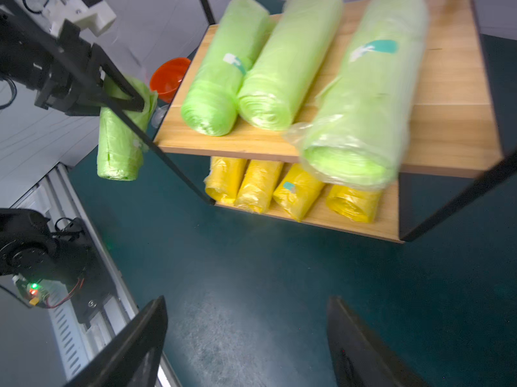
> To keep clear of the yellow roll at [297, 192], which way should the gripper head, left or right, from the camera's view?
left
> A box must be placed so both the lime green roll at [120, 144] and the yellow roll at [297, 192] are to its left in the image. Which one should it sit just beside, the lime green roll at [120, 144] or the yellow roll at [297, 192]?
the yellow roll
